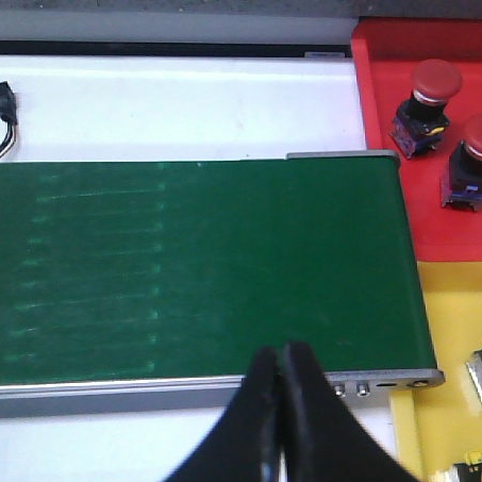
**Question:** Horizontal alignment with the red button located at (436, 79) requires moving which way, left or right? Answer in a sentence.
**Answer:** In the photo, the red button located at (436, 79) is found to the right of the gripper.

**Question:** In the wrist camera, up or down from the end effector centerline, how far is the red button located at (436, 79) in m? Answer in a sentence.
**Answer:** For the arm to point straight at the red button located at (436, 79), its up/down shift in the gripper's own frame is 0.048 m up.

